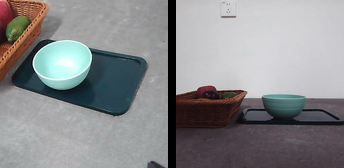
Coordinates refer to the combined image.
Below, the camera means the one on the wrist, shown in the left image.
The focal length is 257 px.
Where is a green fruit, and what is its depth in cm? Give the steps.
Location: (17, 28)
Opposite edges: (6, 38), (26, 16)
Span in pixels = sqrt((26 - 6)^2 + (38 - 16)^2) = 30 px
True span ≈ 7.5 cm
Distance from the camera = focal length * true span / span in pixels = 257 * 7.5 / 30 = 64.2 cm
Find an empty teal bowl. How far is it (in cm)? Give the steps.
Location: (63, 64)
Opposite edges: (32, 59), (89, 69)
Span in pixels = sqrt((89 - 32)^2 + (69 - 59)^2) = 58 px
True span ≈ 12.0 cm
Distance from the camera = focal length * true span / span in pixels = 257 * 12.0 / 58 = 53.2 cm
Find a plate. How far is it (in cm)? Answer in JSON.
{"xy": [116, 81], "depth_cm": 53.5}
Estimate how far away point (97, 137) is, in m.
0.463
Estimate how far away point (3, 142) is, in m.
0.487
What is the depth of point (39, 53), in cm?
54.4
